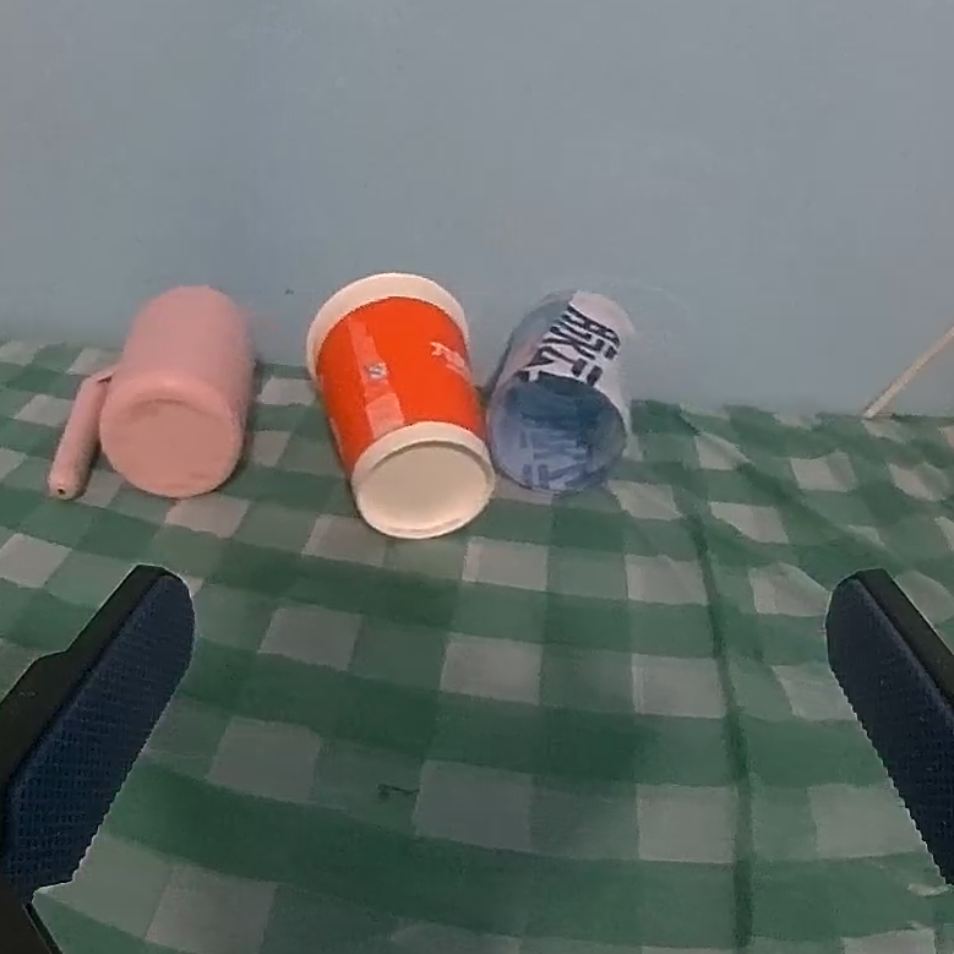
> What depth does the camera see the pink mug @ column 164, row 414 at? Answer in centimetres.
31.6 cm
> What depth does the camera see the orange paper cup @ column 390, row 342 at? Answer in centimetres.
34.2 cm
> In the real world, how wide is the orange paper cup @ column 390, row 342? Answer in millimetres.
68 mm
